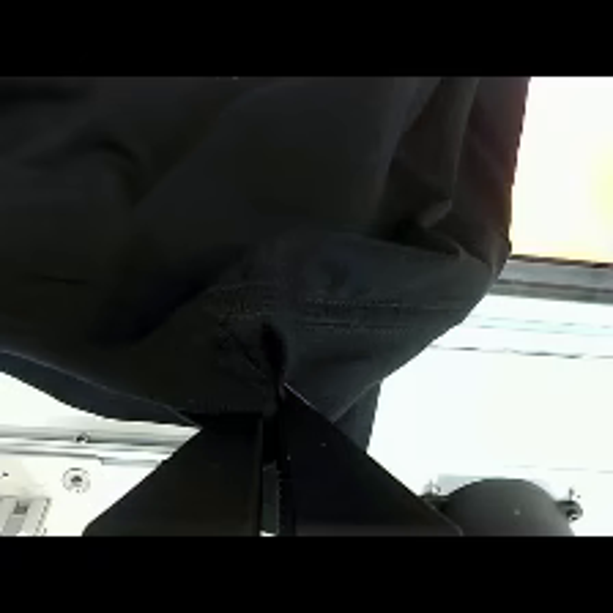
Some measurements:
Prompt: How far from pixel [450, 409] is pixel [603, 373] (centimeters)? No need to be exact. Reply in plain English.
Response: My estimate is 10 cm.

Prompt: am i right that pixel [154, 447] is further from camera than pixel [515, 253]
Response: Yes.

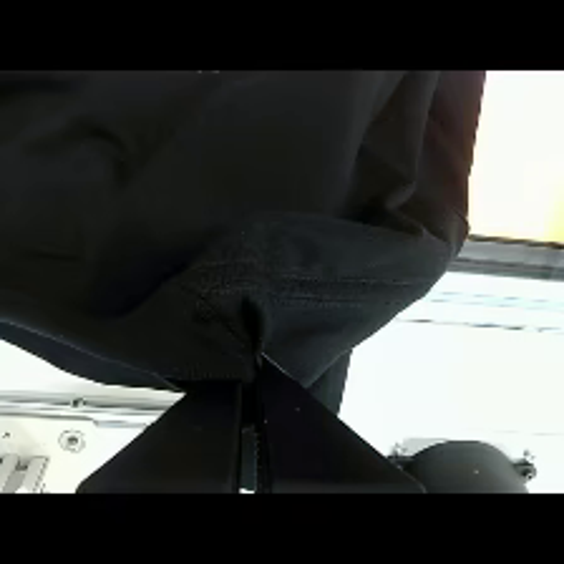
Prompt: How far from pixel [484, 431] is pixel [537, 200] (centimeters)? No need to be exact. Reply in plain English.
Response: My estimate is 18 cm.

Prompt: am i right that pixel [36, 459] is further from camera than pixel [537, 200]
Response: Yes.

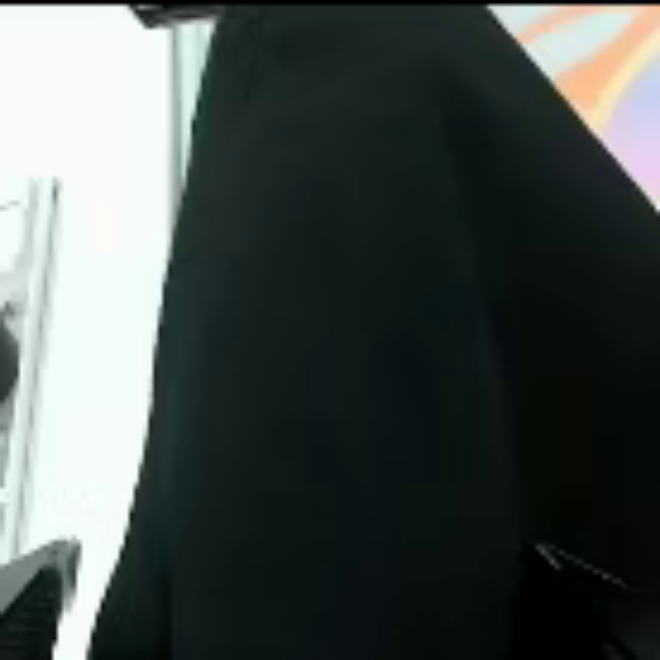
Prompt: How far from pixel [112, 102] is pixel [619, 107] (centimeters)? No need to be exact. Reply in plain English.
Response: My estimate is 40 cm.

Prompt: am i right that pixel [619, 107] is further from camera than pixel [69, 184]
Response: No.

